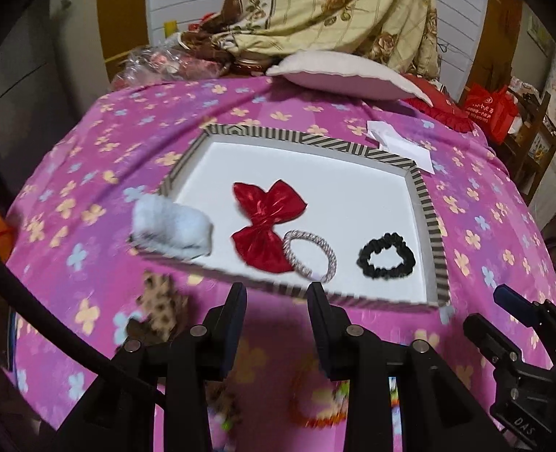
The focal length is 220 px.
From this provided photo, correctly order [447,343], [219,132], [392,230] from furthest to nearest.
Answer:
[219,132] → [392,230] → [447,343]

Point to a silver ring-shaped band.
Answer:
(311, 256)

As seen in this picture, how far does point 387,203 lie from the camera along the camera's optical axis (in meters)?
0.281

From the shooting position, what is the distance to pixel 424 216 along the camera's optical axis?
24.8 centimetres

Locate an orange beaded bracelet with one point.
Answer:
(314,405)

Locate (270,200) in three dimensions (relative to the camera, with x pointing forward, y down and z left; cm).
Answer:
(24.4, -2.8, 0.9)

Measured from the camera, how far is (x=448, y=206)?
299mm

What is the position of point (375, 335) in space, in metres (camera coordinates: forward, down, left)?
(0.071, 0.041, -0.037)

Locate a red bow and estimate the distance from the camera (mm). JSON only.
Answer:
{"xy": [269, 227], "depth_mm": 228}

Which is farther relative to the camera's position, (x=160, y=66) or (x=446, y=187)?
(x=160, y=66)

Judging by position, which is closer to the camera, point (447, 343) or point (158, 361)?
point (158, 361)

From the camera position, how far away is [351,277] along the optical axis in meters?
0.217

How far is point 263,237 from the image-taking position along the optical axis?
0.219m

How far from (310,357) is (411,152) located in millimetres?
375

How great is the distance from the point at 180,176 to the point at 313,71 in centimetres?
35.2

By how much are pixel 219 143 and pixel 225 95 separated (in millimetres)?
245

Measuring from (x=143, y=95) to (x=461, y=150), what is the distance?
945mm

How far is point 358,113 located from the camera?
463 mm

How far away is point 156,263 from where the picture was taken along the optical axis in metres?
0.213

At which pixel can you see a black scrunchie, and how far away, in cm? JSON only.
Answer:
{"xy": [386, 256], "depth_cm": 23.2}

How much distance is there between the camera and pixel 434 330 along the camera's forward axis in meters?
0.181
